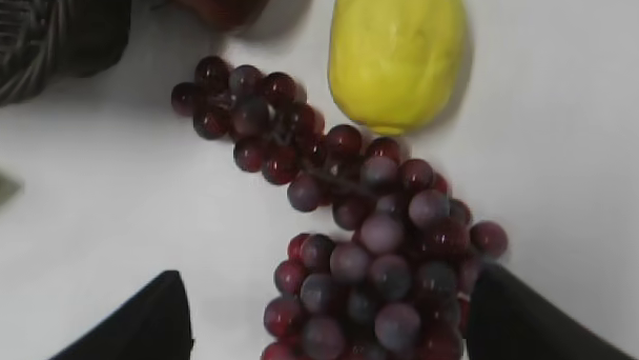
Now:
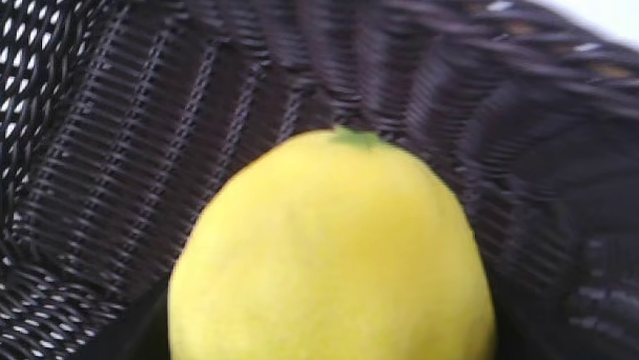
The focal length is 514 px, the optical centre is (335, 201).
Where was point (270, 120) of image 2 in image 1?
out of view
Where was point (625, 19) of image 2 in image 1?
out of view
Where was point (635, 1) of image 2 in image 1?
out of view
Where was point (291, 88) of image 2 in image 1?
out of view
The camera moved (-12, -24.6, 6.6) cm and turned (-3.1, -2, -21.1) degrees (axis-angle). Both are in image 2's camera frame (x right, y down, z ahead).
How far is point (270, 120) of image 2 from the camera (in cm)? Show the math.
Match in image 1: out of view, so can't triangulate
Estimated depth ≈ 22.8 cm
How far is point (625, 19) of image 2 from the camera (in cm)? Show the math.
Match in image 1: out of view, so can't triangulate
Estimated depth ≈ 20.2 cm
